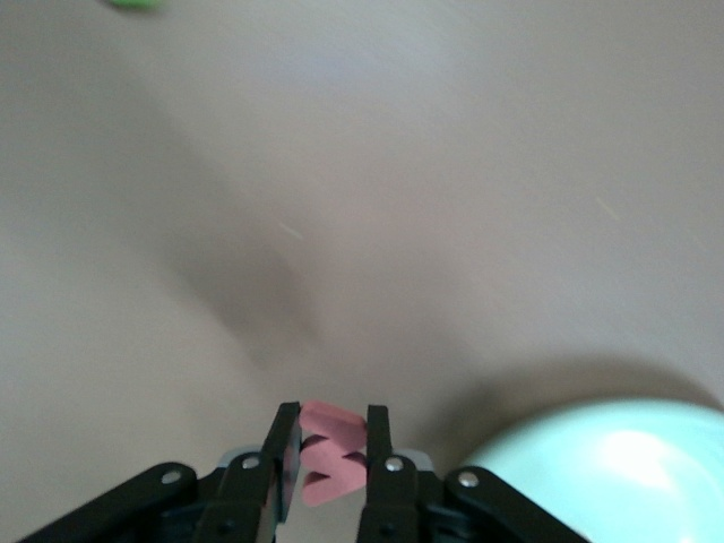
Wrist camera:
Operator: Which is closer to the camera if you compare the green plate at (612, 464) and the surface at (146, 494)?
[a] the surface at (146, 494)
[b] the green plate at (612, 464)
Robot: [a]
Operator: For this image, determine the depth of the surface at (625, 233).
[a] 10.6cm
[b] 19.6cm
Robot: [b]
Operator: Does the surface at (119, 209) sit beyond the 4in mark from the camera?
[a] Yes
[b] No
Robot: [a]
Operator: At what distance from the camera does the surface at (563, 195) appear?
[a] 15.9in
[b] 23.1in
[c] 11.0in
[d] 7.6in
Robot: [d]
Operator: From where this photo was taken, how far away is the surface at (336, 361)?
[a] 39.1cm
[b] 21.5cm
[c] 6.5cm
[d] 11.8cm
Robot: [b]
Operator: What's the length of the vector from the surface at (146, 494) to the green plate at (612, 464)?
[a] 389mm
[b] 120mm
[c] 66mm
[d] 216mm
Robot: [d]
